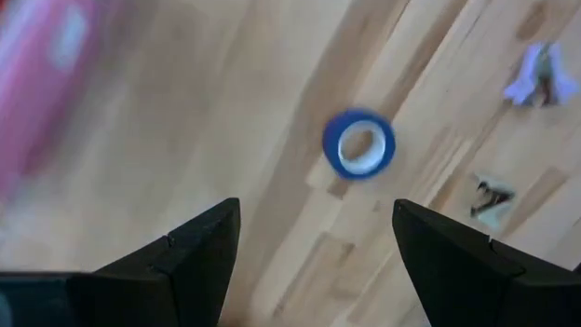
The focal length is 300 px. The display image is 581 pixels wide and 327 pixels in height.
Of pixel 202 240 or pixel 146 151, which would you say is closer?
pixel 202 240

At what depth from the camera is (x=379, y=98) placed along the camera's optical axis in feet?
0.894

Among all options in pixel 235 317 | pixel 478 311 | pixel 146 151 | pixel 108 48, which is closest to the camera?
pixel 478 311

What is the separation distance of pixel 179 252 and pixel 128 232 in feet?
0.874

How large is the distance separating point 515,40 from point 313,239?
0.265 m

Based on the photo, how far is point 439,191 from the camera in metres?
0.312

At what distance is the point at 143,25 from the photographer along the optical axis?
0.769 ft

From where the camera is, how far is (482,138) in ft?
0.972

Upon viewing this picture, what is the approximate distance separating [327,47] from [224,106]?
100 millimetres

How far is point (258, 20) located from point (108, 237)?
0.245 metres

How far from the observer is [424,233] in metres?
0.085

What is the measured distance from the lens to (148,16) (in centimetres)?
23.3

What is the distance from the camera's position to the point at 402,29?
0.255 meters

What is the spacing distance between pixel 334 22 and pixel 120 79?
182 mm

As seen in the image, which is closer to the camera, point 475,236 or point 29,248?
point 475,236

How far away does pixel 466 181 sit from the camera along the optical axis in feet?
1.019

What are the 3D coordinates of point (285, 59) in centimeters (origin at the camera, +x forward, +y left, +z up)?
(25.3, 0.4, 8.8)

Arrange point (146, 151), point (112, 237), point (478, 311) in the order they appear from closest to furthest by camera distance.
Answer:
point (478, 311) < point (146, 151) < point (112, 237)

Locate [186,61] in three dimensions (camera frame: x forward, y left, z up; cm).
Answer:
(24.6, 8.5, 8.4)

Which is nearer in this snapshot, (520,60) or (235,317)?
(520,60)

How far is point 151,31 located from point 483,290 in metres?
0.264

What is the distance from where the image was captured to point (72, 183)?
0.884ft

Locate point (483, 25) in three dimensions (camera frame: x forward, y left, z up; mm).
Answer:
(261, -169, 120)
